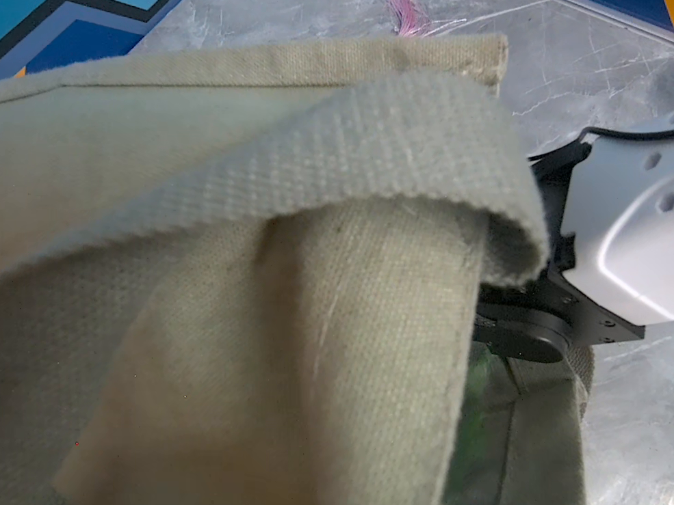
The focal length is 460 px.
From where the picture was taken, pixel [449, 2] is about 485 mm away.
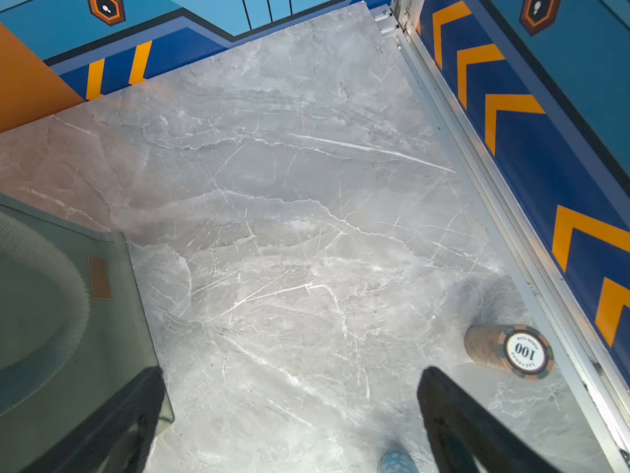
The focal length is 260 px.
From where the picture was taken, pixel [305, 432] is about 286 mm away.
